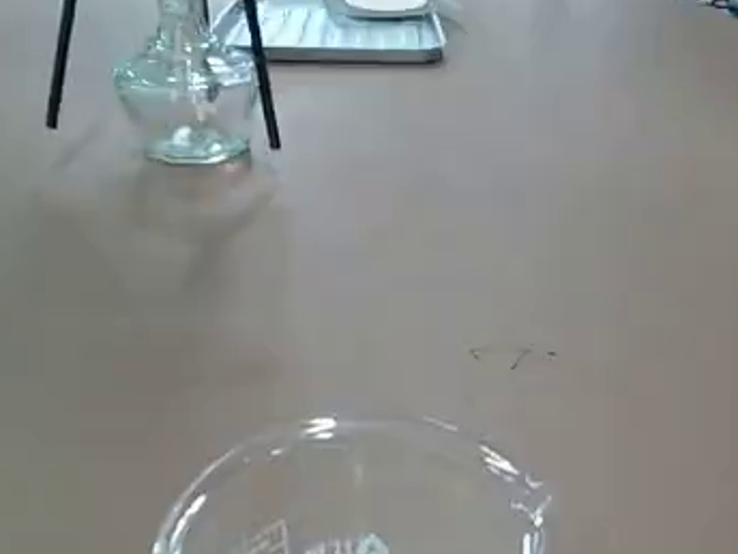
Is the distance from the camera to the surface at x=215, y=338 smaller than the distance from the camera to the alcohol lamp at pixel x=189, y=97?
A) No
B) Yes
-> B) Yes
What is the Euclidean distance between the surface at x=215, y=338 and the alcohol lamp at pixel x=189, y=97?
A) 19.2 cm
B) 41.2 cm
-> A) 19.2 cm
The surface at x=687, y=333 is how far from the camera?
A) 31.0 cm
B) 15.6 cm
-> A) 31.0 cm
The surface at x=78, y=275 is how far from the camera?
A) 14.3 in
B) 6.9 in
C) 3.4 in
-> A) 14.3 in
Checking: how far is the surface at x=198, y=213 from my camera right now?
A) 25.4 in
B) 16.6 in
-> B) 16.6 in
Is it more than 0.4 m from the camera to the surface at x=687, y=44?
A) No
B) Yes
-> B) Yes
